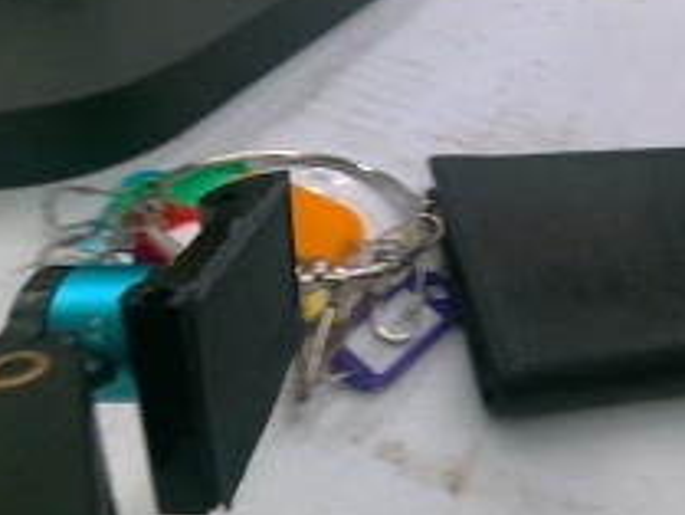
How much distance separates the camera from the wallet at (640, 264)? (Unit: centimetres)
About 20.9 centimetres.
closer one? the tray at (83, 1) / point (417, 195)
Point (417, 195).
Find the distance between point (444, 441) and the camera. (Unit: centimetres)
About 18.4 centimetres.
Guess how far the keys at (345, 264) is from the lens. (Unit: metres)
About 0.209 metres.
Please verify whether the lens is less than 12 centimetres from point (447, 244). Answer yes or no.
No.
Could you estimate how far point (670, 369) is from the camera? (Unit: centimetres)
About 19.0 centimetres.
